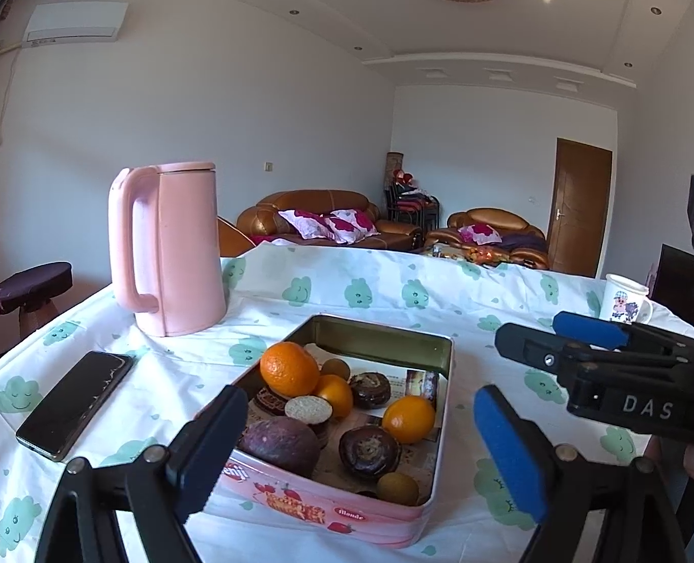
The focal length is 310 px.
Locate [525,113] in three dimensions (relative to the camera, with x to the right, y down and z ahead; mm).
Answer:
(2518, -2492, 3463)

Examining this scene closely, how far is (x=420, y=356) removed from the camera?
0.300 m

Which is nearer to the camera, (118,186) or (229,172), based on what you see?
(118,186)

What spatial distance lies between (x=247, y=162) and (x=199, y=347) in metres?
2.735

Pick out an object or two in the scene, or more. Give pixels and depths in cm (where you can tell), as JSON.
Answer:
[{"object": "stool", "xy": [30, 287]}, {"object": "purple passion fruit", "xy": [279, 445], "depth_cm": 15.1}, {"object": "pink tin", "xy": [317, 506], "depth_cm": 13.1}, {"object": "dark phone", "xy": [76, 404]}, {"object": "pink kettle", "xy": [170, 252], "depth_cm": 32.8}]

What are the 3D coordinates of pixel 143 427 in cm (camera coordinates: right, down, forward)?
(-16.8, 11.4, 19.2)

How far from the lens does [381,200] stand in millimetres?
4671

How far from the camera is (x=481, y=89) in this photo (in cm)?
371.8

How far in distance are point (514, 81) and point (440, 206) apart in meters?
2.276

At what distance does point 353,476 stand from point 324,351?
16.9cm

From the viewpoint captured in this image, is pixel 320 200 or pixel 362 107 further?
pixel 362 107

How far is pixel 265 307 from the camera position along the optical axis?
419 mm

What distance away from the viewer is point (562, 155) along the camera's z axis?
10.981 ft

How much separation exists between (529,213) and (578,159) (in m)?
1.167

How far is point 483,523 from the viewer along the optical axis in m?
0.136

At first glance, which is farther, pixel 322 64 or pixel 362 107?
pixel 362 107

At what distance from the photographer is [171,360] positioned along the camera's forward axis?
28.8 centimetres

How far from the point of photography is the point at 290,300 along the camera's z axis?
1.514 feet
